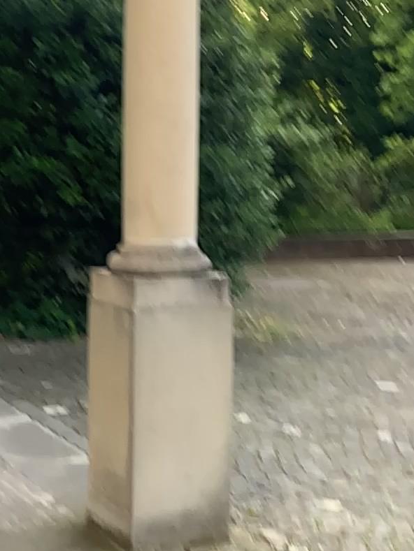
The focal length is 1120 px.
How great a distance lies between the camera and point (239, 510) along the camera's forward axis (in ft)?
13.9

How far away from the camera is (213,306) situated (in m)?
4.34

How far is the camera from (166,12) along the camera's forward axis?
4033 mm

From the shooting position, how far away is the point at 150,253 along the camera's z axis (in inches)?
162

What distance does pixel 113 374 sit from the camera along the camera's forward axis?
13.4 ft

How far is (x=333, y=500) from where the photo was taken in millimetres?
4366

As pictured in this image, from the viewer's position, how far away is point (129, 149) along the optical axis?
4.08 metres

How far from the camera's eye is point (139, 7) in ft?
13.1
